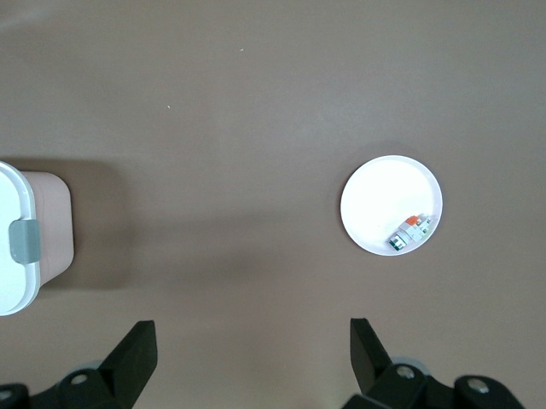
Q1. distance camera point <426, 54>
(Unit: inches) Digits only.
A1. 22.9

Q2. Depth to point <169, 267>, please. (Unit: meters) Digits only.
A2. 0.642

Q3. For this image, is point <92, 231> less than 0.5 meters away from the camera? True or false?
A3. false

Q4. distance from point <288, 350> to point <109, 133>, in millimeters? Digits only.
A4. 544

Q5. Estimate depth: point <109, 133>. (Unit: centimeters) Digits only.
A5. 61.3

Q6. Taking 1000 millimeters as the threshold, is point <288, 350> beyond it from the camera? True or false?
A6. false

